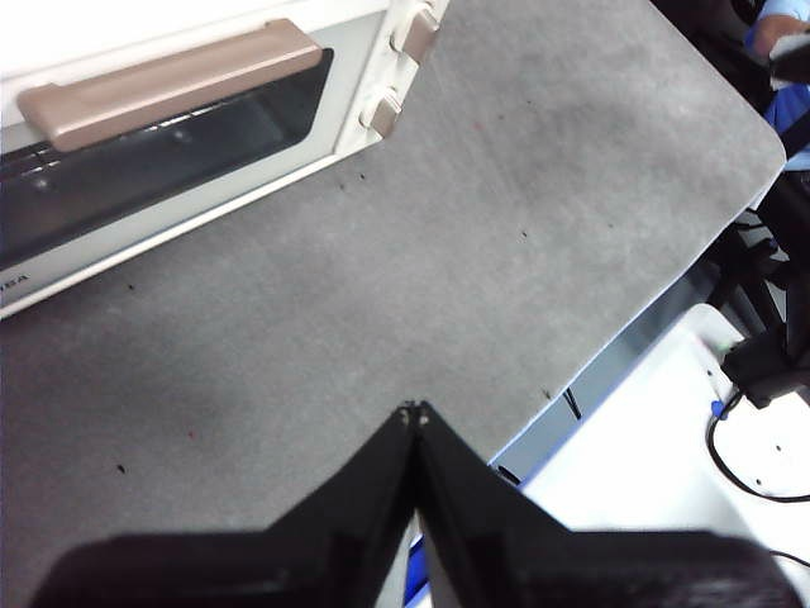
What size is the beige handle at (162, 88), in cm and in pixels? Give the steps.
Real span ≈ 13.3 cm
Edge pixels: (33, 124), (317, 45)
Span in pixels = sqrt((317 - 33)^2 + (124 - 45)^2) = 295 px
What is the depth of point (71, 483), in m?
0.33
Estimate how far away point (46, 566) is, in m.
0.31
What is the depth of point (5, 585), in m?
0.30
